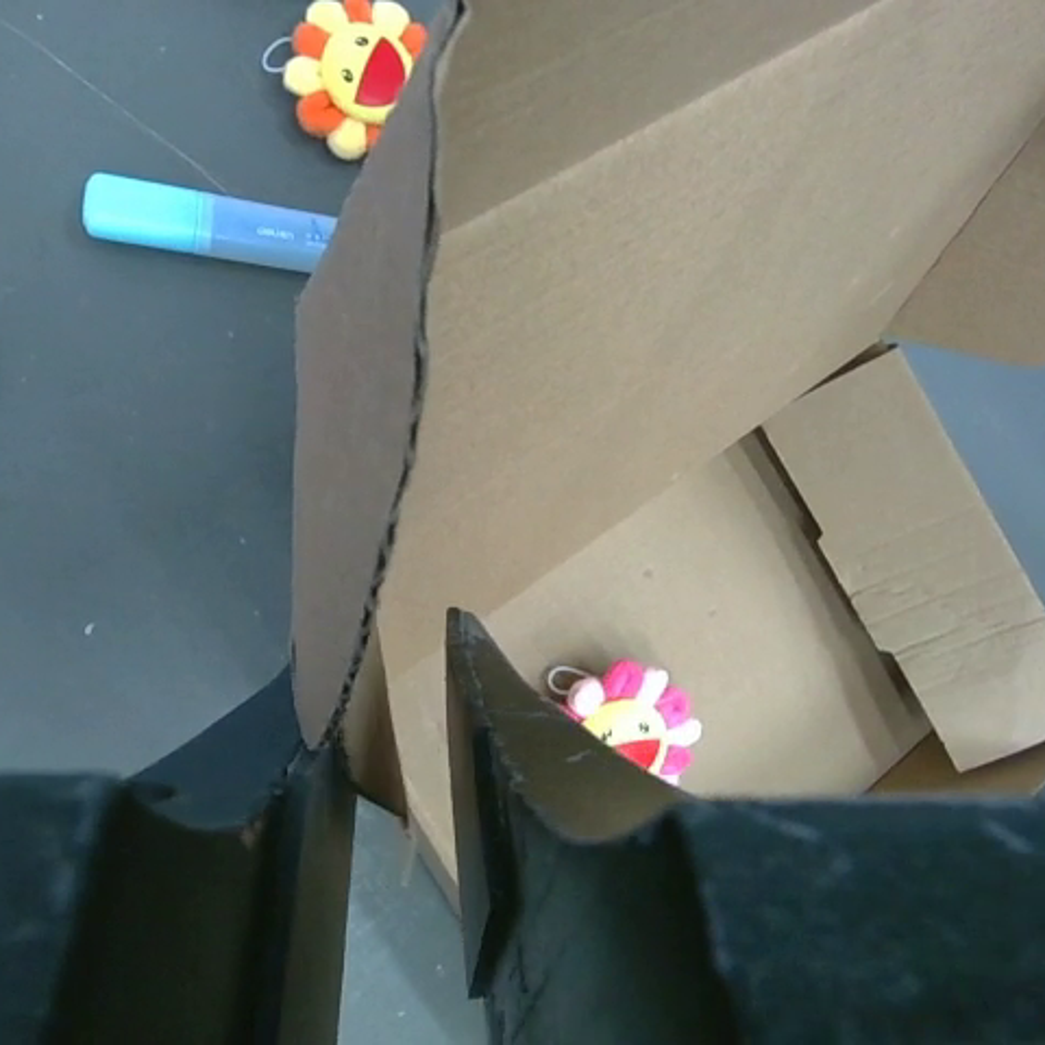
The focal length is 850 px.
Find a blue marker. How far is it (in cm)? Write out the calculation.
Pixel: (136, 212)
Edges: (201, 253), (212, 195)
Span in the image = √((212 - 201)² + (253 - 195)²) = 59 px
Actual span ≈ 2.2 cm
Distance from the camera = focal length · actual span / span in the image = 850 · 2.2 / 59 = 31.7 cm
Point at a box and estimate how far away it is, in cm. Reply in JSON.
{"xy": [606, 423], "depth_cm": 20.9}
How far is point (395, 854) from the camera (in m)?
0.325
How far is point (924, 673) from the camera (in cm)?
35.8
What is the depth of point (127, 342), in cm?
31.9
